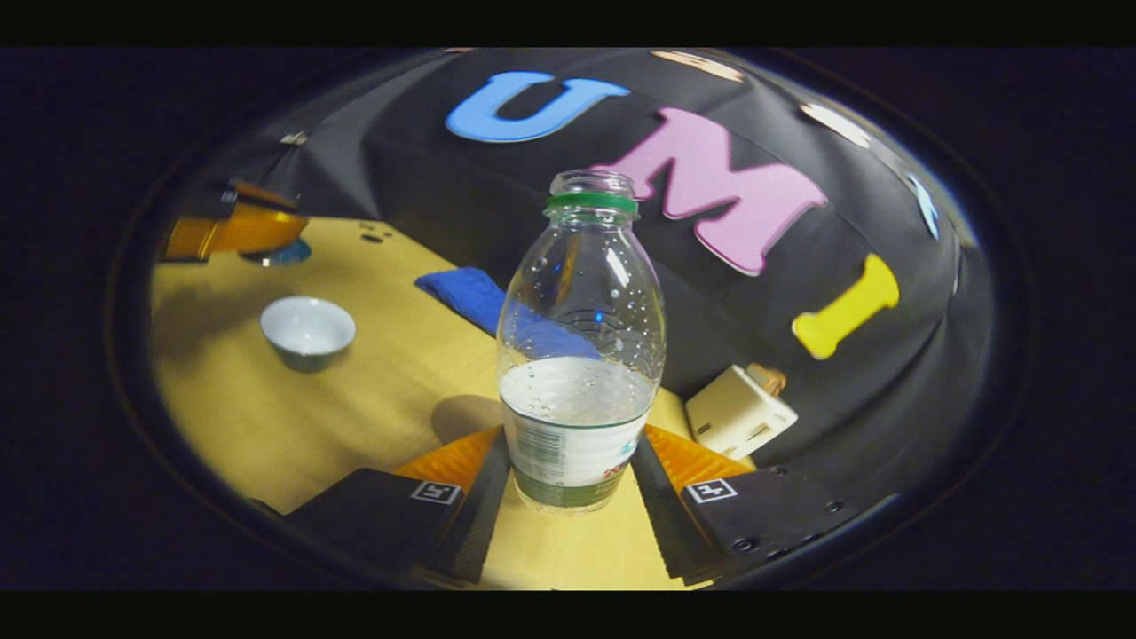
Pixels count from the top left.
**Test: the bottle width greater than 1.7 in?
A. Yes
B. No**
A

